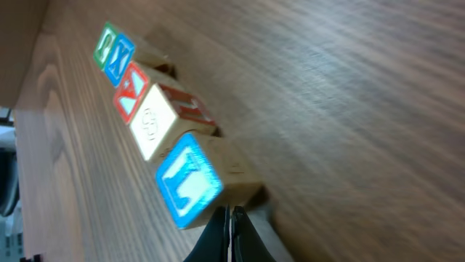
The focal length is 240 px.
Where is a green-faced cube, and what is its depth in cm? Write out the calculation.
Position in the image: (102, 50)
Edge pixels: (97, 63), (112, 26)
Size in pixels = √((112 − 97)² + (63 − 26)²) = 40 px
Real size ≈ 2.9 cm
Depth = focal length × real size / size in pixels = 240 × 2.9 / 40 = 17.4 cm
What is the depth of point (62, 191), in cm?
26.7
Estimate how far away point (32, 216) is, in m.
0.325
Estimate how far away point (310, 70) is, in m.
0.102
